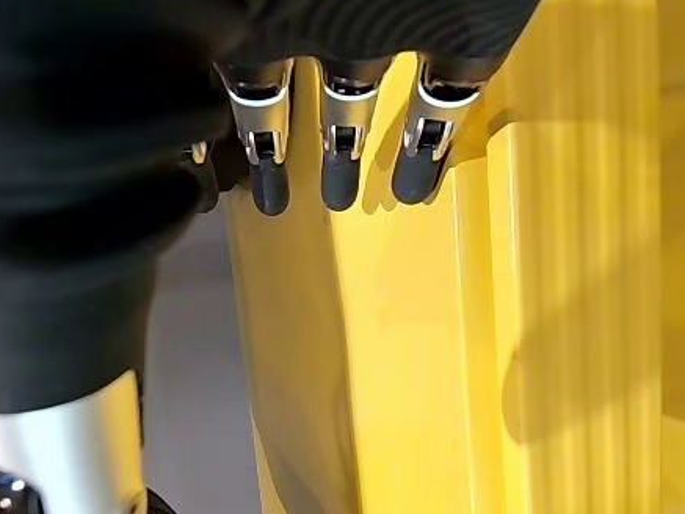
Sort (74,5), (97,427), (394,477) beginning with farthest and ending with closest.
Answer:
1. (394,477)
2. (97,427)
3. (74,5)

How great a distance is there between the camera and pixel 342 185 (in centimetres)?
16.2

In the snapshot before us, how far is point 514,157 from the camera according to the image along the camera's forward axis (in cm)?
12.4

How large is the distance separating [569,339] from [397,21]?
95 mm

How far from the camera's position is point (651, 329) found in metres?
0.14

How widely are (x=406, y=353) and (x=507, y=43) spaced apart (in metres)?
0.11

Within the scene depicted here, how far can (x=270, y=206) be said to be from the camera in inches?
6.80

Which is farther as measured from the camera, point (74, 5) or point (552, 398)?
point (552, 398)

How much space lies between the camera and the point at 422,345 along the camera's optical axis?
0.523ft

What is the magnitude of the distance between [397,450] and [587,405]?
74mm

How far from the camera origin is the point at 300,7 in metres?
0.07

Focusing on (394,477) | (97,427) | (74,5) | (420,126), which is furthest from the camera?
(394,477)

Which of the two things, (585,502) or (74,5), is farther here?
(585,502)

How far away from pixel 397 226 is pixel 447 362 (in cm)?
4.7

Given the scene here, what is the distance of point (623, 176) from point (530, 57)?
4.0 centimetres

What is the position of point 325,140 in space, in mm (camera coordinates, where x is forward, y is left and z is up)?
(148, 5, 34)

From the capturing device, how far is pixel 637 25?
13.2cm

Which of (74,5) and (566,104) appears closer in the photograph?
(74,5)

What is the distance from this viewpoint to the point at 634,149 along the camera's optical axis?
13.4 cm

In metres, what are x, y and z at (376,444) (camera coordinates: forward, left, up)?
(0.198, -0.014, -0.077)

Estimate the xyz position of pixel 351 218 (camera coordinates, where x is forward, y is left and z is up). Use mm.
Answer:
(194, -4, 15)

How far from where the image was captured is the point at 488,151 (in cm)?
12.9

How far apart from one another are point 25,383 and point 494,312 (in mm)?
110
